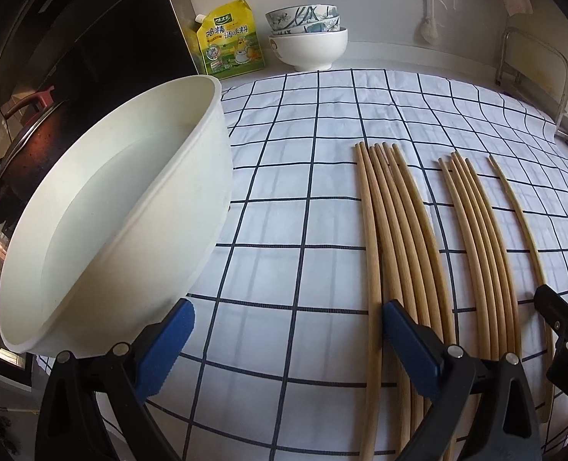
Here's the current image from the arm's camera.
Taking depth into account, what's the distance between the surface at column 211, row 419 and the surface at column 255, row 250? roughly 4.3 inches
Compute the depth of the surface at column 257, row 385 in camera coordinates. roughly 4.0 inches
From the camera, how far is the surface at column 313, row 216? roughly 6.1 inches
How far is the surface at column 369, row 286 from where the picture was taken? roughly 4.7 inches
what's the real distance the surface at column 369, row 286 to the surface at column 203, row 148 roughly 4.4 inches
